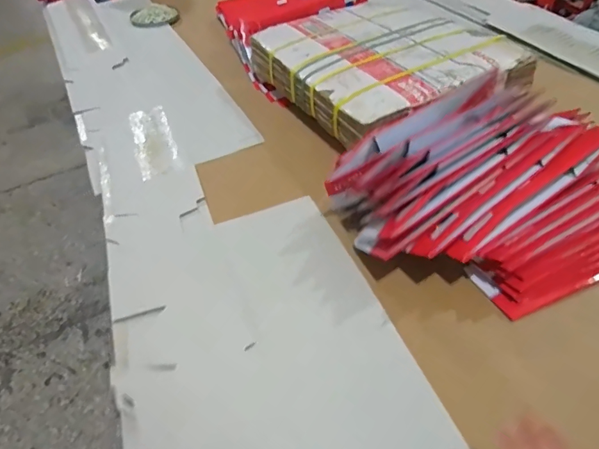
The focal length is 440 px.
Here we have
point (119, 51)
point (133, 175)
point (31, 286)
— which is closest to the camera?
point (133, 175)

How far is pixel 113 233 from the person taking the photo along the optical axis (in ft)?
2.602

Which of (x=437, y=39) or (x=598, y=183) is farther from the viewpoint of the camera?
(x=437, y=39)

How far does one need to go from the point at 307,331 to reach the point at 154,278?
10.51 inches

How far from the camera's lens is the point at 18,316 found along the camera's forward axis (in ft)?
5.290

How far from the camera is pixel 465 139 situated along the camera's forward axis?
699 mm

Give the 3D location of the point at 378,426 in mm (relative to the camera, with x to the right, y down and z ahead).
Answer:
(96, 244, 535)

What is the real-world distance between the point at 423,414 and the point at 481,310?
181mm

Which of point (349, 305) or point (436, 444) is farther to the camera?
point (349, 305)

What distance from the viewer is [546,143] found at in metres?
0.693

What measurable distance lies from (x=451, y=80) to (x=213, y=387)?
70.7 centimetres

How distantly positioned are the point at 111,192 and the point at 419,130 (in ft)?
2.018

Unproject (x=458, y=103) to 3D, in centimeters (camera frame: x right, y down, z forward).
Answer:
(25.7, -19.6, 72.9)

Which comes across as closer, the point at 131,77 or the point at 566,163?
the point at 566,163

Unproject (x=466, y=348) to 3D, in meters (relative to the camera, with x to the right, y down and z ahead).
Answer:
(0.225, 0.168, 0.605)

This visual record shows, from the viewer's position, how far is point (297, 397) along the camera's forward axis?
568 millimetres

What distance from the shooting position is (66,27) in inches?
60.02

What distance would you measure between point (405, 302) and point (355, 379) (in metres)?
0.144

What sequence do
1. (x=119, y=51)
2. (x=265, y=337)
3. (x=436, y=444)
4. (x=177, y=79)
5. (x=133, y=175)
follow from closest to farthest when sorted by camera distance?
(x=436, y=444) < (x=265, y=337) < (x=133, y=175) < (x=177, y=79) < (x=119, y=51)

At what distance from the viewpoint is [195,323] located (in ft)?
2.065

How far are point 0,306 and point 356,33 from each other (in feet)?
5.128

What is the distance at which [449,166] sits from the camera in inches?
26.50

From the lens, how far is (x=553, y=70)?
1.187 metres
